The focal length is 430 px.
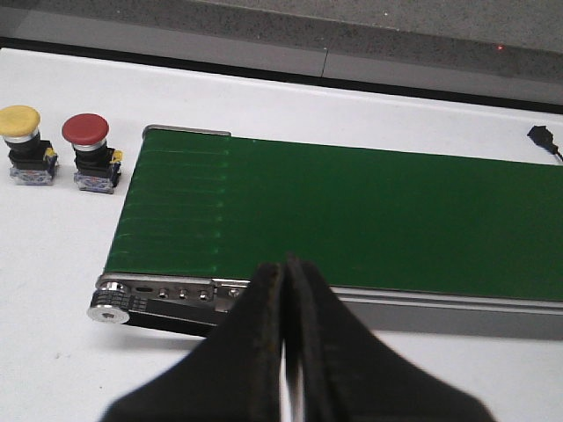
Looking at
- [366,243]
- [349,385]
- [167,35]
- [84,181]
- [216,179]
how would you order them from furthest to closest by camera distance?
[167,35] → [84,181] → [216,179] → [366,243] → [349,385]

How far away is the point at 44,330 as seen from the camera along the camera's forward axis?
0.340 meters

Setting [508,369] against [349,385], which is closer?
[349,385]

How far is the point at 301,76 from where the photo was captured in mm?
585

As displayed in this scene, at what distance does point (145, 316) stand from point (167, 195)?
0.099 meters

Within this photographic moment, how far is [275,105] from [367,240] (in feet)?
0.857

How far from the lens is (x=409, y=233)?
359 millimetres

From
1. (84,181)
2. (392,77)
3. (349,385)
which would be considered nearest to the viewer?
(349,385)

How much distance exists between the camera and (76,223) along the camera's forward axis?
40.4 cm

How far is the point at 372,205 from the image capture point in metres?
0.374

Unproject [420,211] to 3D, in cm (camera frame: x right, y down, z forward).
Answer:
(12.0, 1.7, 37.6)

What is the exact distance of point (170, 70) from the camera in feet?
1.855

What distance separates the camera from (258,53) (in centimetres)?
55.5

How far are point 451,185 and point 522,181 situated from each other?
75 millimetres

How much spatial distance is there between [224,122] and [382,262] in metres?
0.270

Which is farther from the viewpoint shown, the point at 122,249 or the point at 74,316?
the point at 74,316

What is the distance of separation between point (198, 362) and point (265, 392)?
13 mm

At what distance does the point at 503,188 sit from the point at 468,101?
0.238 metres

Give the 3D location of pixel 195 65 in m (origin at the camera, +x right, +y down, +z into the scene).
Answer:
(-0.115, -0.167, 0.576)

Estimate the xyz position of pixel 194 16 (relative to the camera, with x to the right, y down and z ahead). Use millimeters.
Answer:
(-103, -207, 514)

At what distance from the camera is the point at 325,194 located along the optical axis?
0.375 meters

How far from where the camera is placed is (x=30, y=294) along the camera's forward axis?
14.01 inches

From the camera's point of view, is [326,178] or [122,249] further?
[326,178]
